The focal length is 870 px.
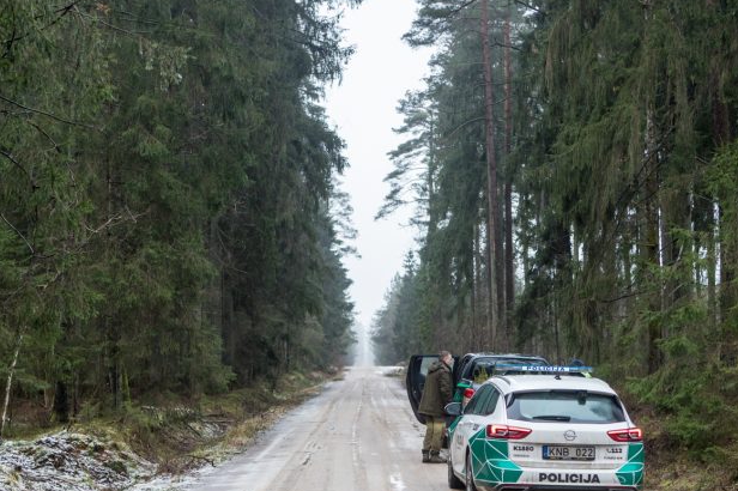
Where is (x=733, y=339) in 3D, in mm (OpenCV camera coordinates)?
(5461, 1411, 12930)

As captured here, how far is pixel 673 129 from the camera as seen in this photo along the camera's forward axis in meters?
17.6

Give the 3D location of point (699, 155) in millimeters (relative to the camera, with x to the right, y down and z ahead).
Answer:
(6755, -1842, 17865)

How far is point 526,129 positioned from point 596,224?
12399 millimetres

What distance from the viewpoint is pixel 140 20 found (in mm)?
19333

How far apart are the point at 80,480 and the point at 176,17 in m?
13.2

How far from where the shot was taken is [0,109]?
27.4 feet

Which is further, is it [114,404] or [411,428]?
[411,428]

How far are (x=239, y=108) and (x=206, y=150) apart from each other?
1.33m

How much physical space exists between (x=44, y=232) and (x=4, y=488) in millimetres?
3358

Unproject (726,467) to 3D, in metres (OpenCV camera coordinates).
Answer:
(4.98, 3.10, 11.95)

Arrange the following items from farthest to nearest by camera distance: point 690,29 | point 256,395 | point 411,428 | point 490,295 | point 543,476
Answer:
point 490,295
point 256,395
point 411,428
point 690,29
point 543,476

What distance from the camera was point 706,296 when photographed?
13.5 m

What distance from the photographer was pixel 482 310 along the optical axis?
182 ft

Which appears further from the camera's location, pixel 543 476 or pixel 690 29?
pixel 690 29

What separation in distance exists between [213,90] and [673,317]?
13.3 meters

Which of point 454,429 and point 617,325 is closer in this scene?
point 454,429

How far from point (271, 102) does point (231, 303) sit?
286 inches

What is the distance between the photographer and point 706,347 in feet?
43.0

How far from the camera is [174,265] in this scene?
19.5 metres

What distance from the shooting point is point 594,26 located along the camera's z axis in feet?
59.5

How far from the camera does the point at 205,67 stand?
20751 millimetres

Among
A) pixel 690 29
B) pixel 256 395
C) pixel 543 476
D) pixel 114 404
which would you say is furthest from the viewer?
pixel 256 395
